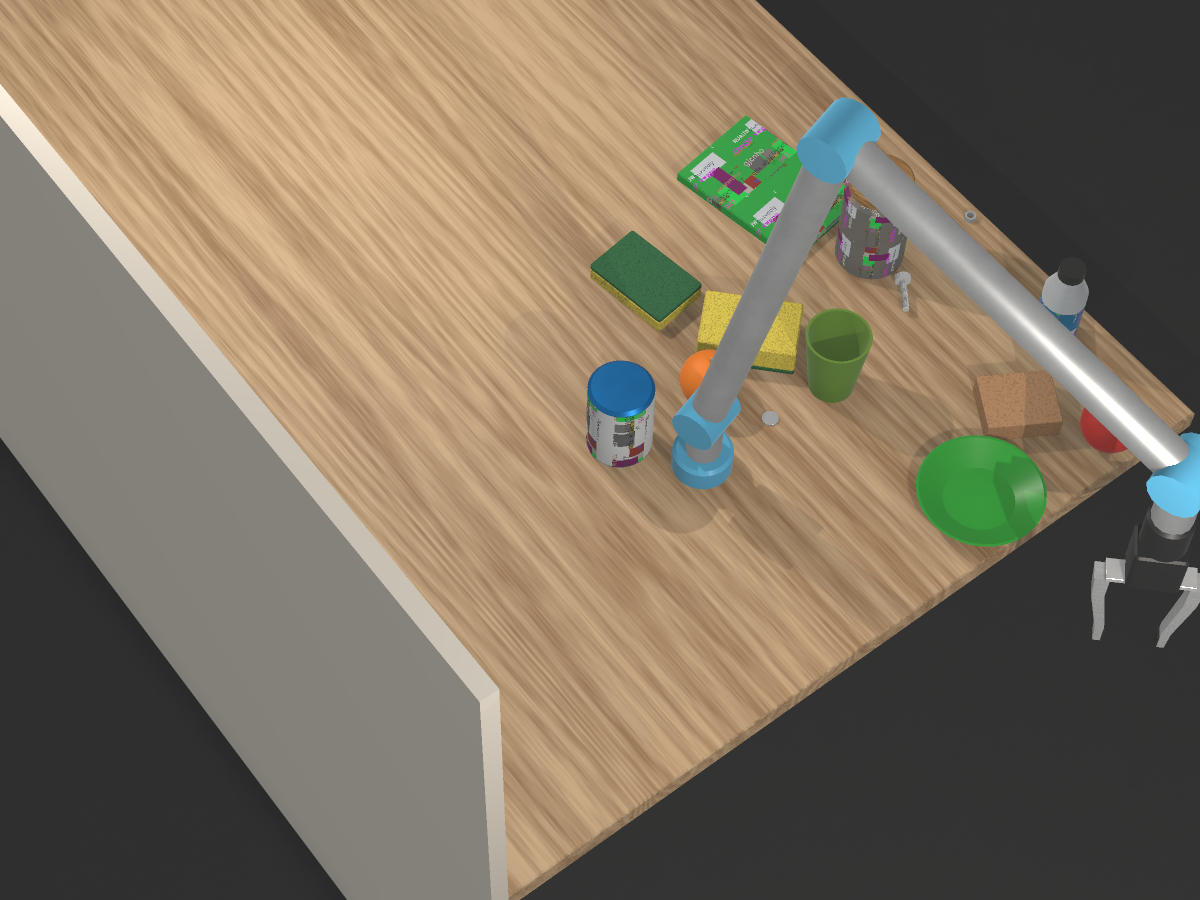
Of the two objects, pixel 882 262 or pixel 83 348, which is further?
pixel 882 262

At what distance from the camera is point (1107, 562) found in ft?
7.59

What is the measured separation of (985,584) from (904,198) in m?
1.30

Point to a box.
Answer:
(1018, 405)

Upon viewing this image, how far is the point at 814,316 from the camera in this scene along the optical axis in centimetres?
269.6

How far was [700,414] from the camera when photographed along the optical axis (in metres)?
2.58

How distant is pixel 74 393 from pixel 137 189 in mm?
278

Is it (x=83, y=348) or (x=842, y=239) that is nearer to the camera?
(x=83, y=348)

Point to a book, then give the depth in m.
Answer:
[750, 178], 2.905 m

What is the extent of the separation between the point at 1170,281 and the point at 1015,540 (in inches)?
43.87

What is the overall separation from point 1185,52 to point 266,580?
204.0cm

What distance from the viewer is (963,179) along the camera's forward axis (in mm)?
3708

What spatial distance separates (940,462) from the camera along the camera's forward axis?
269.1 cm

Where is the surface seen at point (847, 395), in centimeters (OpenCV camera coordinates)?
(28.0, -6.2, 274.5)

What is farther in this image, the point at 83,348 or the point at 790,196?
the point at 83,348

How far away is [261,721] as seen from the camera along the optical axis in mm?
2901

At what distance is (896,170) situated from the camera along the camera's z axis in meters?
2.12

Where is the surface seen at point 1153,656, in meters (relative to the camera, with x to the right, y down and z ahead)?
(0.747, 0.279, 3.272)

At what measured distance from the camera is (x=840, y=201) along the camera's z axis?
288.8 centimetres
